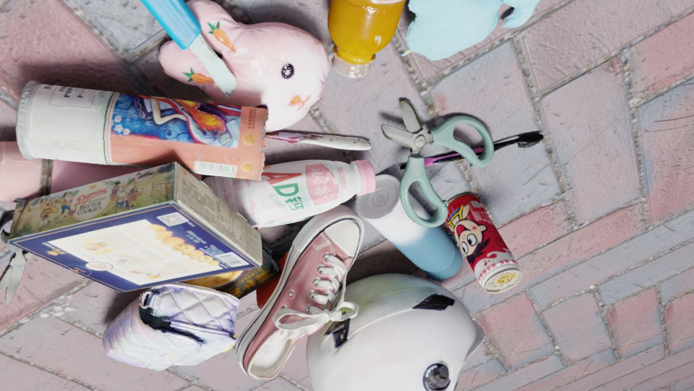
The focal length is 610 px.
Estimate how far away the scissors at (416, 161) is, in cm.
71.5
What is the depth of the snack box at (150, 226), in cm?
60.9
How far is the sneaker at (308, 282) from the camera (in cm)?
73.2
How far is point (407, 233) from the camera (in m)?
0.778
